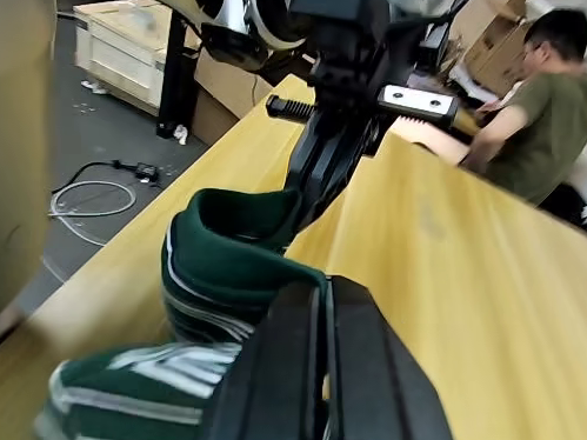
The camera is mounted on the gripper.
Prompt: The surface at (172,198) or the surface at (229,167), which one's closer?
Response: The surface at (172,198).

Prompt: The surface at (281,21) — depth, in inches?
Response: 12.9 inches.

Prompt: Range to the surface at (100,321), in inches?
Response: 12.6 inches.

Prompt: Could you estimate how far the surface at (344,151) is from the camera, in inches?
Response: 9.9 inches.

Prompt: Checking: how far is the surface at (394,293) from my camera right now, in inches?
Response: 18.6 inches.

